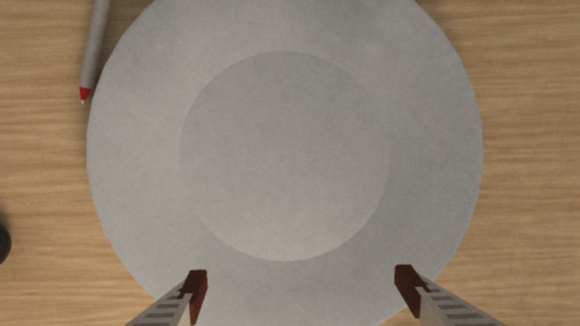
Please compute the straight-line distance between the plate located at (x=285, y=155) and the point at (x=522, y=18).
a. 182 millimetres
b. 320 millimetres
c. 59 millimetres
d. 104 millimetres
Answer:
a. 182 millimetres
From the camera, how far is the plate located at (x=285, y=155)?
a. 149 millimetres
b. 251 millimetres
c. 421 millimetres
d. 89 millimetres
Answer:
b. 251 millimetres
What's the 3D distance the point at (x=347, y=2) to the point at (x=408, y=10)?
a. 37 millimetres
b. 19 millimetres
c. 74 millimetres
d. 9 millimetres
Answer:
a. 37 millimetres
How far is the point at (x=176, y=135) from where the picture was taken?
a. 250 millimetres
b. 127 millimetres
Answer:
a. 250 millimetres
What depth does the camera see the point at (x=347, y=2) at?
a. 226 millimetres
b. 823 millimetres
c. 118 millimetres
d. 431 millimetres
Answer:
a. 226 millimetres
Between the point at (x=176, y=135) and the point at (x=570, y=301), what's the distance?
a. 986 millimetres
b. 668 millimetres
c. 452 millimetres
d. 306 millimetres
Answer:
d. 306 millimetres
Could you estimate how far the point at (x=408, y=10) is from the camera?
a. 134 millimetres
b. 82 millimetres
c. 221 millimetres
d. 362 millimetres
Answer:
c. 221 millimetres
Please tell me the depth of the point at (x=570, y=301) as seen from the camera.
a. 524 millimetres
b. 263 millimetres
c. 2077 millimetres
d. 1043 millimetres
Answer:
b. 263 millimetres
